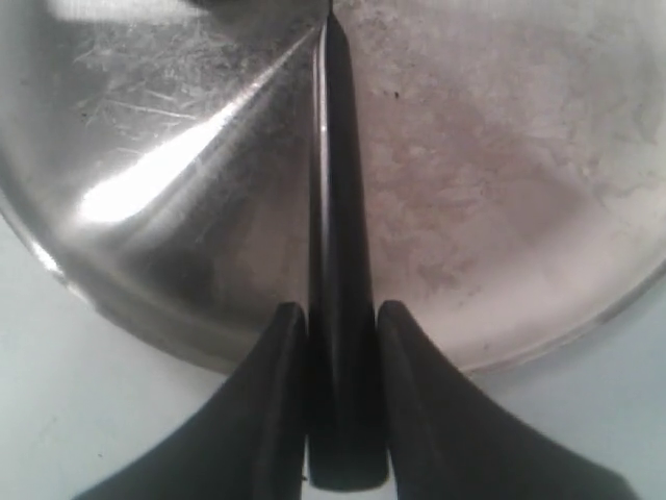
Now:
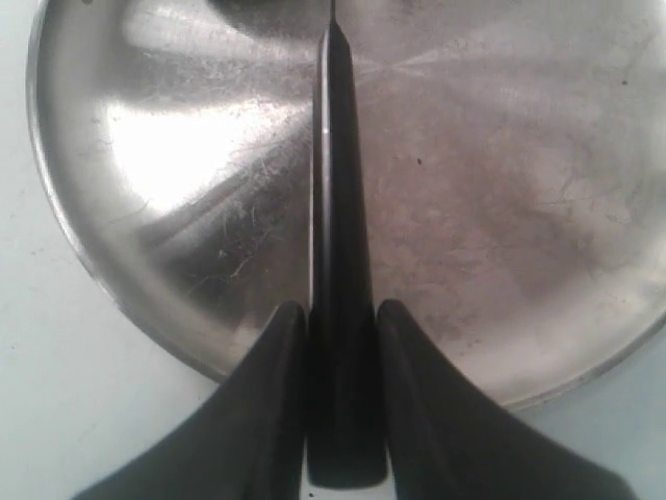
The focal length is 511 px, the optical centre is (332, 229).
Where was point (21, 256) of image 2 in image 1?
out of view
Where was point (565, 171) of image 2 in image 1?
[562, 90]
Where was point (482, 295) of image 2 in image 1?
[479, 237]
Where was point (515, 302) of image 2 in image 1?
[517, 241]
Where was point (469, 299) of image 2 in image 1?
[465, 243]
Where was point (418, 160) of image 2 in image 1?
[396, 94]
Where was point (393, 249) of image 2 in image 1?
[375, 195]
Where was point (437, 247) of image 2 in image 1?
[424, 188]
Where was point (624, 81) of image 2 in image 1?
out of view
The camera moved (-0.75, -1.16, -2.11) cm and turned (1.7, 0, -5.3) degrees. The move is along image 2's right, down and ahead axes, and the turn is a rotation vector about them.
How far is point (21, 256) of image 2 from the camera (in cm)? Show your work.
Same point in image 1: out of view, so can't triangulate
Estimated depth ≈ 18.1 cm
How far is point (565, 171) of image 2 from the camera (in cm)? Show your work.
Same point in image 1: (562, 90)
Lens distortion: small
Without the rotation = (562, 90) rotated by (-1.7, 0, 5.3) degrees = (571, 128)
Parallax in y = 128 - 171 = -43 px
Pixels from centre = 128 - 229 = -101 px
Depth = (focal length * move down - pixels from centre * move ahead) / parallax = (511 * (-1.16) - (-101) * (-2.11)) / (-43) = (-592.76 - 213.11) / (-43) = -805.87 / (-43) = 18.7 cm
